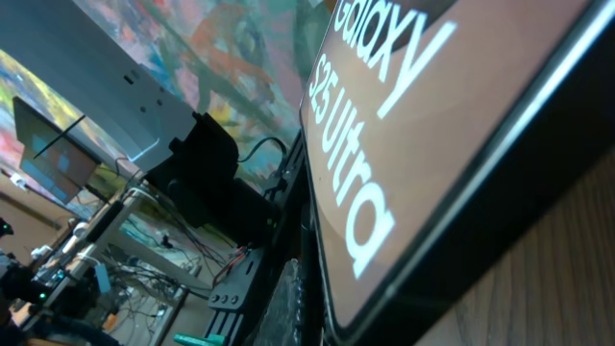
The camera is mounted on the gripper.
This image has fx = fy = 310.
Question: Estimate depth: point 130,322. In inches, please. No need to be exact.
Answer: 101 inches

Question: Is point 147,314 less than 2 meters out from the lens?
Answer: No

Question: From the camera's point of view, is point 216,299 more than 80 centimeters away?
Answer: No

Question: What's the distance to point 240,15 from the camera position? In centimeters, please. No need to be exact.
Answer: 83 centimeters

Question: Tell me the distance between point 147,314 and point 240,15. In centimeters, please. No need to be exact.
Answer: 244 centimeters

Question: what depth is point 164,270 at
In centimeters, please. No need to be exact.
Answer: 149 centimeters

